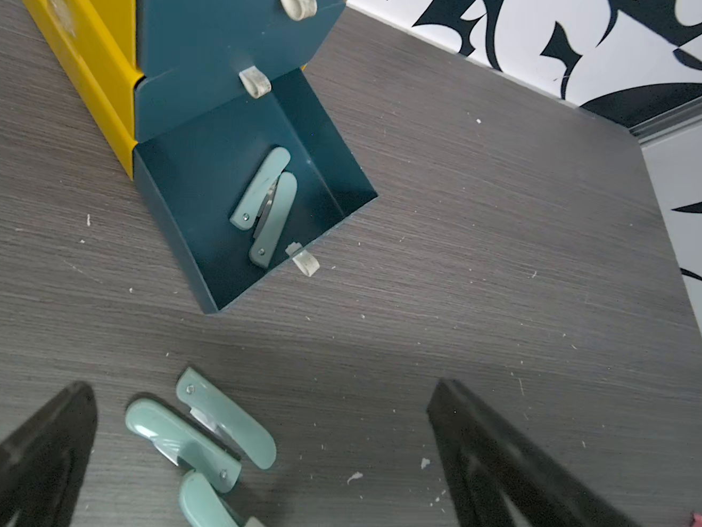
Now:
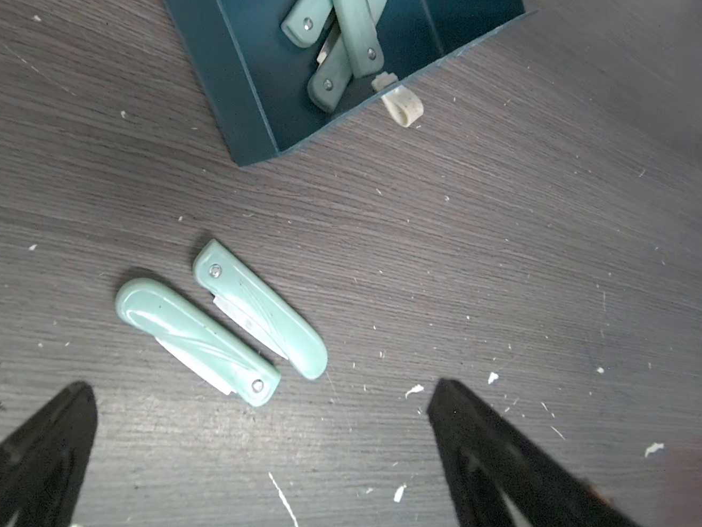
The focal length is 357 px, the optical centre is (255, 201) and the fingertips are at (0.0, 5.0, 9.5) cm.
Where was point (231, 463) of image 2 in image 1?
out of view
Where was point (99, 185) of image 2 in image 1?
[116, 338]
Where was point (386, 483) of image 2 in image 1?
out of view
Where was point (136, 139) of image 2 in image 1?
[139, 305]
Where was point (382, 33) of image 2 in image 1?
[295, 212]
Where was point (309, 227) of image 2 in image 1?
[258, 350]
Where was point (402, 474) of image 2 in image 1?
out of view
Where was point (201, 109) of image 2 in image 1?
[180, 279]
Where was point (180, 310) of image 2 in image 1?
[168, 420]
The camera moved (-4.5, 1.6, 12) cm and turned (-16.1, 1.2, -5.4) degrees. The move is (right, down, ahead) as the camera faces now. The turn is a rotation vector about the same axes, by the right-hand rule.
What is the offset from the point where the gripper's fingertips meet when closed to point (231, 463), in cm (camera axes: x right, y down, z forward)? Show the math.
In image 1: out of view, so can't triangulate
Estimated depth ≈ 19.3 cm
Right of the camera ≈ -1.3 cm
Down from the camera ≈ 13.2 cm
From the fingertips = (right, down, depth) - fingertips = (-1.3, 13.2, 19.3) - (0.0, 5.0, 9.5) = (-1.3, 8.2, 9.8) cm
If I closed now, would that point be between the fingertips? no
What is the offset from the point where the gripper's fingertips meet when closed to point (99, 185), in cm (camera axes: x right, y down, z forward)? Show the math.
In image 1: (116, 338)
Lens distortion: small, but non-square pixels can throw off triangulation
Estimated depth ≈ 17.7 cm
Right of the camera = (x - centre x) × depth / focal length = (99 - 255) × 17.7 / 357 = -7.7 cm
Down from the camera = (y - centre y) × depth / focal length = (185 - 201) × 17.7 / 357 = -0.8 cm
From the fingertips = (right, down, depth) - fingertips = (-7.7, -0.8, 17.7) - (0.0, 5.0, 9.5) = (-7.7, -5.8, 8.2) cm
If I closed now, would that point be between the fingertips? no
